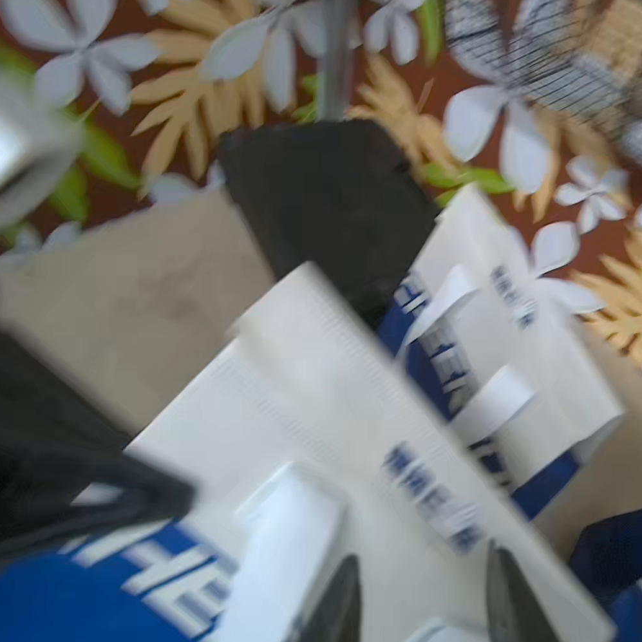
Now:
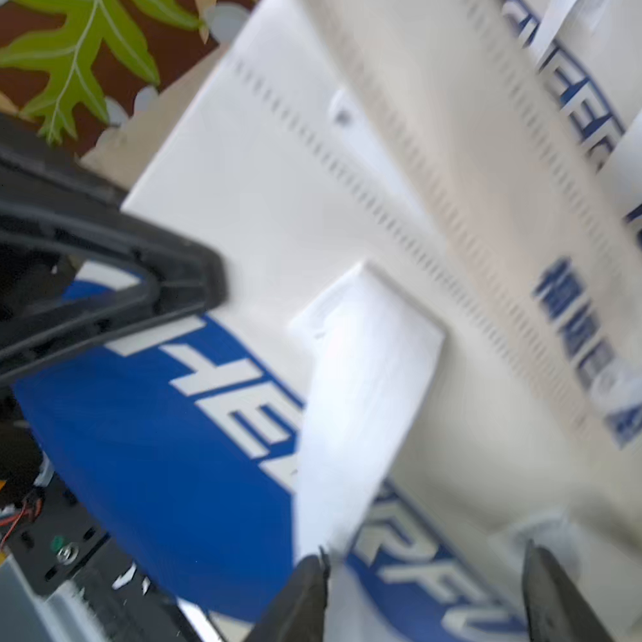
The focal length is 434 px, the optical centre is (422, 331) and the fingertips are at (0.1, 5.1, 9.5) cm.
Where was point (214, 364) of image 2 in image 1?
[171, 555]
